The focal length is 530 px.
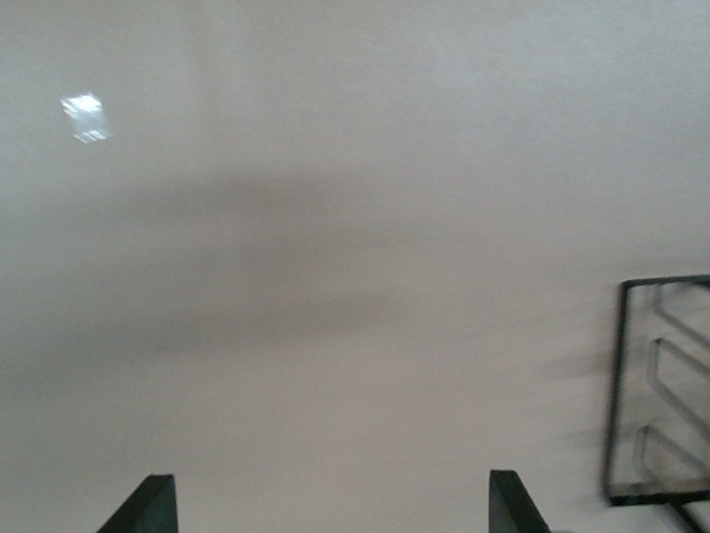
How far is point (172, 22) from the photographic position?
15.37 inches

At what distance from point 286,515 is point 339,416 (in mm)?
123

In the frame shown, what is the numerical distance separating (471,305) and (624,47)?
230 mm

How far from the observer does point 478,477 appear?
497 millimetres

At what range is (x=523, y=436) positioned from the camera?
48.5 cm

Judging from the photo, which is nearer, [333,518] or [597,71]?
[597,71]

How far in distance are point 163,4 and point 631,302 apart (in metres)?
0.44

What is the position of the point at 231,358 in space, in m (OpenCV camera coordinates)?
(-0.108, 0.081, 0.464)

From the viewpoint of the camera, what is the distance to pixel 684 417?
476 mm

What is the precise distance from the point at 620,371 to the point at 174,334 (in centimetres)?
39.6

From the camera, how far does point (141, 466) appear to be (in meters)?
0.49

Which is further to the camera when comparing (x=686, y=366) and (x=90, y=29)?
(x=686, y=366)

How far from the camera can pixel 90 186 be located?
1.388 ft

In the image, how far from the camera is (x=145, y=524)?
0.13 meters

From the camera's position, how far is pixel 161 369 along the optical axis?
0.47 m

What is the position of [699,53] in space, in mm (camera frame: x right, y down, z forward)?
(261, -160, 394)

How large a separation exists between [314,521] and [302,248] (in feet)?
0.90

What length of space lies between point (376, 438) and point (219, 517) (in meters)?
0.18

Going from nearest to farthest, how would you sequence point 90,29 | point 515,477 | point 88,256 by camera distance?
1. point 515,477
2. point 90,29
3. point 88,256

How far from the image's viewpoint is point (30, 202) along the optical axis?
427 mm

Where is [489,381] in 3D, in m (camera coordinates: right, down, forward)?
(0.121, 0.104, 0.469)

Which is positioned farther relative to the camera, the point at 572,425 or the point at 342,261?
the point at 572,425

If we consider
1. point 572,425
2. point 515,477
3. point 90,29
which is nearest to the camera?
point 515,477
